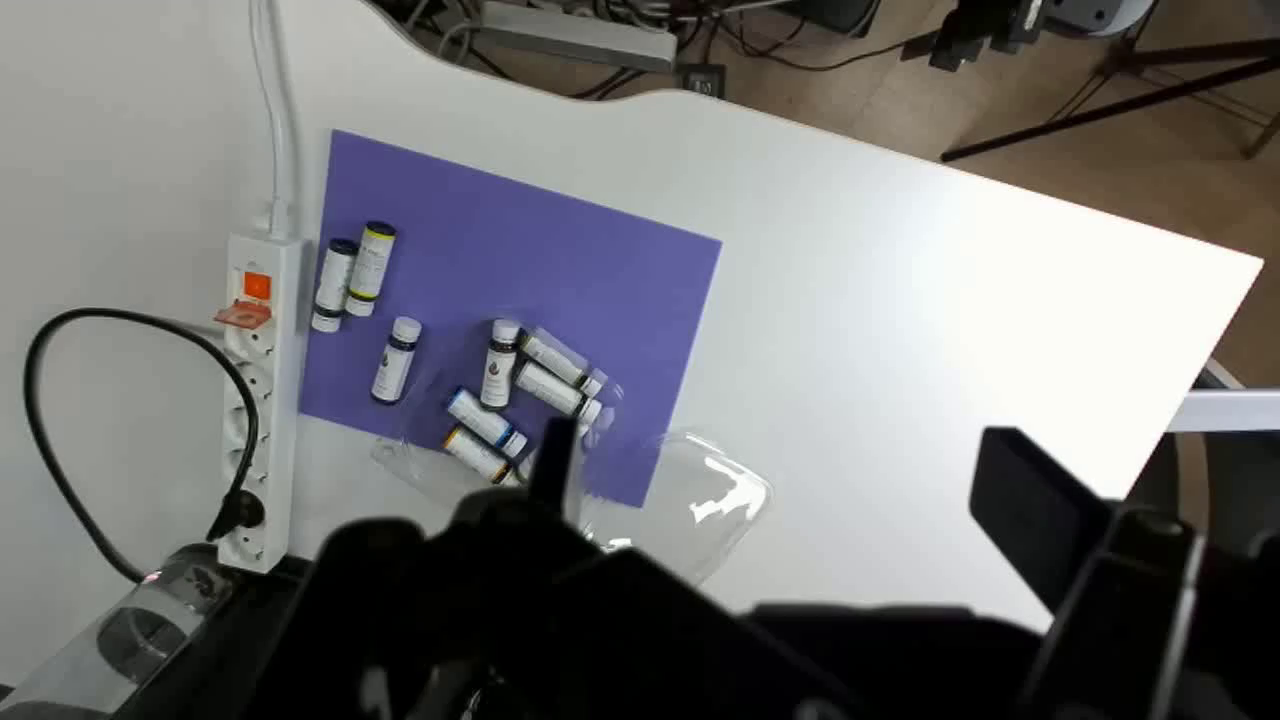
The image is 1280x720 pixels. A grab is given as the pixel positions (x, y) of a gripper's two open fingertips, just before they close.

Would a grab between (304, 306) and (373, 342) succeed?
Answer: No

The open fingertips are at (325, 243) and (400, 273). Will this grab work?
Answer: Yes

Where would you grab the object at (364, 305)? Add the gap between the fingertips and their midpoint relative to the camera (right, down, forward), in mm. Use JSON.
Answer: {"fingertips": [[327, 224], [399, 303]], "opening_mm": 84, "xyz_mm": [-235, -83, 616]}

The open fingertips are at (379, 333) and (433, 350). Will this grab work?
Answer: Yes

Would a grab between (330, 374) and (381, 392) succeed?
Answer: No

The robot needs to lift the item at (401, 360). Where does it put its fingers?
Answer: [[378, 348], [424, 367]]

